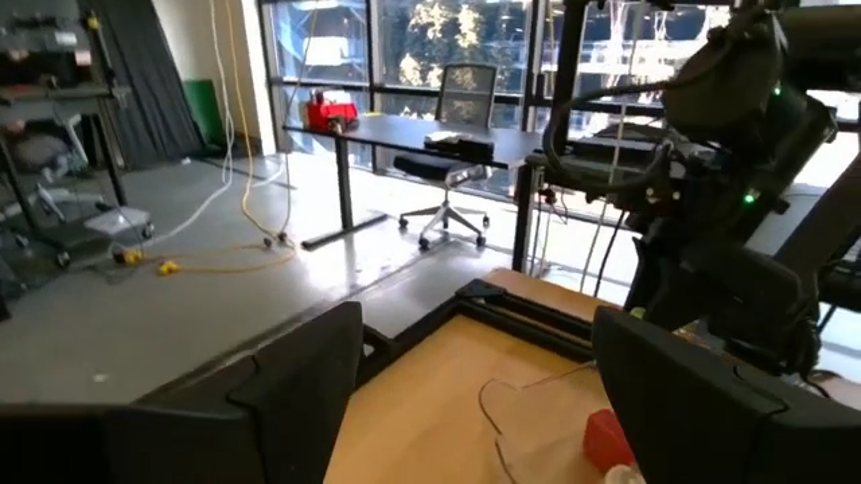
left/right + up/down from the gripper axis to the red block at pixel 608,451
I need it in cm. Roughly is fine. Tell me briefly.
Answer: 15cm to the right and 26cm down.
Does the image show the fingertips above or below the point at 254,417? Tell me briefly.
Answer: The fingertips appear above the point at 254,417 in the image.
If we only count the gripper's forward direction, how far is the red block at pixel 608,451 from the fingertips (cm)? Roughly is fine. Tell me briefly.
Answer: Looks like 22cm.
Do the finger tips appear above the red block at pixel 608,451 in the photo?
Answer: Yes.
